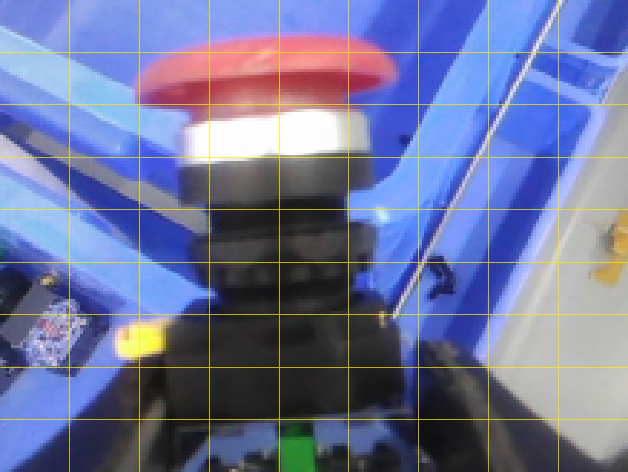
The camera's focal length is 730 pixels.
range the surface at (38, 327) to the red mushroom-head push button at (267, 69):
31.2 centimetres
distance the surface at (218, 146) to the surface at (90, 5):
40.6 centimetres
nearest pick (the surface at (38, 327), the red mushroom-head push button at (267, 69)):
The red mushroom-head push button at (267, 69)
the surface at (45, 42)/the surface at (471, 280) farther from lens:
The surface at (471, 280)
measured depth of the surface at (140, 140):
26.8 centimetres
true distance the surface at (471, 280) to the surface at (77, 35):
62.7 centimetres
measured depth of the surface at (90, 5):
46.0 centimetres
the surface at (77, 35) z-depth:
45.4 centimetres
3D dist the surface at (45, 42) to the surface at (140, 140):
22.8 centimetres
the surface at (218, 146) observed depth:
9.8 centimetres
